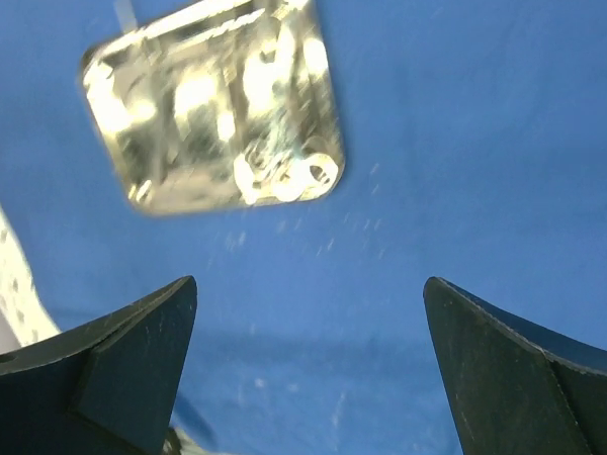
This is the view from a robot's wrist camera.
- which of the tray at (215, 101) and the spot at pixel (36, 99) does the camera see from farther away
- the spot at pixel (36, 99)
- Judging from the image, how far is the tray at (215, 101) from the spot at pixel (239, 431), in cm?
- 41.8 cm
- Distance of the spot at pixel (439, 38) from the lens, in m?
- 0.251 m
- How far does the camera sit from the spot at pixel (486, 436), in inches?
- 3.7 in
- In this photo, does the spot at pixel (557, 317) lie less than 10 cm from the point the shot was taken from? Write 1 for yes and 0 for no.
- 0
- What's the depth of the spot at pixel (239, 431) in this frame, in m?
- 0.521 m
